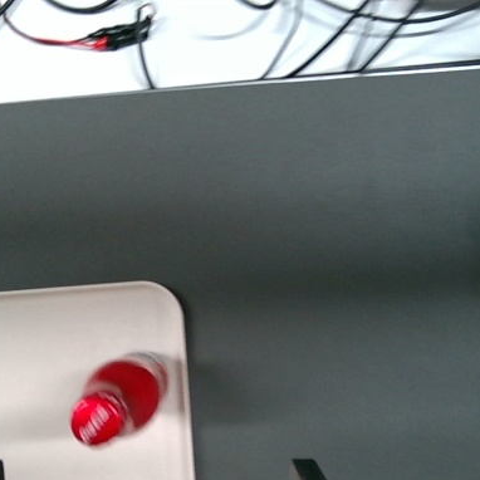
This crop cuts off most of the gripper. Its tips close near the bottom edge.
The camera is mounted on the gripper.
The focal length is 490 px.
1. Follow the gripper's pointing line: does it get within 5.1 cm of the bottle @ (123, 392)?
Yes
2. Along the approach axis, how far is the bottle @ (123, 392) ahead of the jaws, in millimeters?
123 mm
